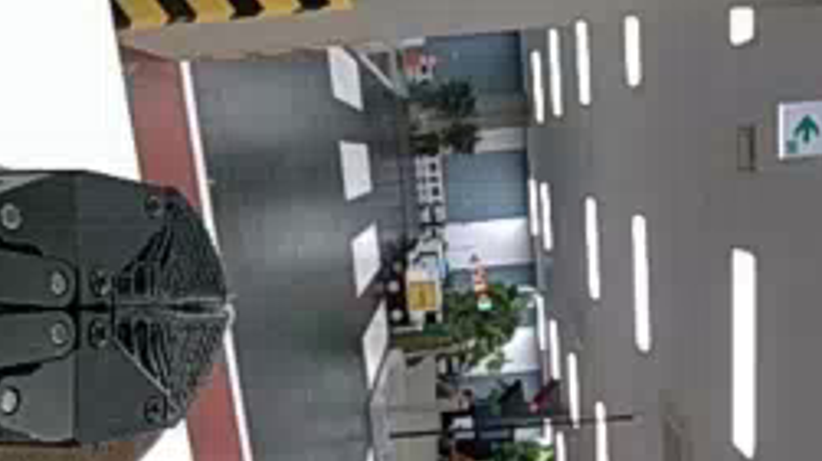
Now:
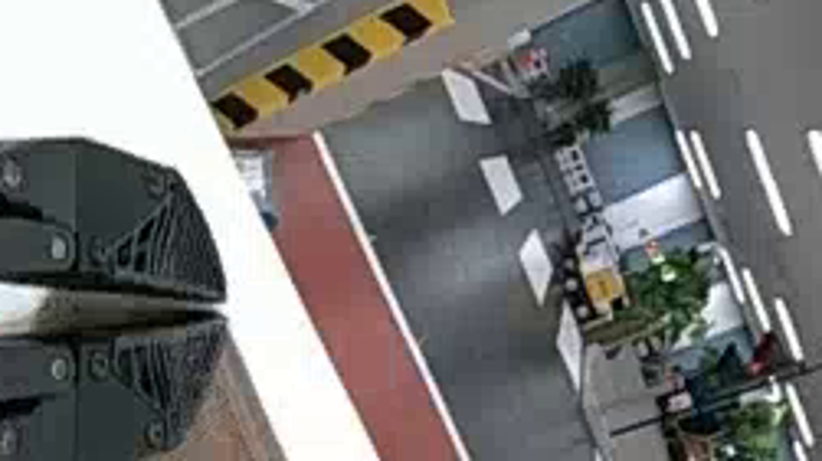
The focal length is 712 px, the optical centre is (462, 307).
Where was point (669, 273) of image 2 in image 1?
[486, 302]
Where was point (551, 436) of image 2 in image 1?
[332, 426]
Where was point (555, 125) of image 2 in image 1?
[422, 132]
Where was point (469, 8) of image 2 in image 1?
[369, 0]
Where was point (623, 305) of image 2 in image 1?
[436, 320]
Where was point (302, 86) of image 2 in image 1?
[185, 14]
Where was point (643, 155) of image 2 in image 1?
[495, 188]
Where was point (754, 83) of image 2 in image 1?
[605, 158]
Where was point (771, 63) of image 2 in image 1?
[622, 146]
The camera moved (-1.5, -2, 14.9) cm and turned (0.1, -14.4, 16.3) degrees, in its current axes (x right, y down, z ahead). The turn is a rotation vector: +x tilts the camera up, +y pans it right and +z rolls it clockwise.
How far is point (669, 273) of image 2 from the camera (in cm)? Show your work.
In image 1: (486, 302)
Lens distortion: small
Corrected for the turn = (486, 302) rotated by (-0.1, 14.4, -16.3) degrees = (666, 270)
Disparity in x = 666 - 669 = -3 px, too small to triangulate
Depth by eye ~ 916.6 cm
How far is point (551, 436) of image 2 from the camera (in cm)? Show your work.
In image 1: (332, 426)
Lens distortion: small
Corrected for the turn = (332, 426) rotated by (-0.1, 14.4, -16.3) degrees = (548, 433)
Disparity in x = 548 - 551 = -3 px, too small to triangulate
Depth by eye ~ 503.5 cm
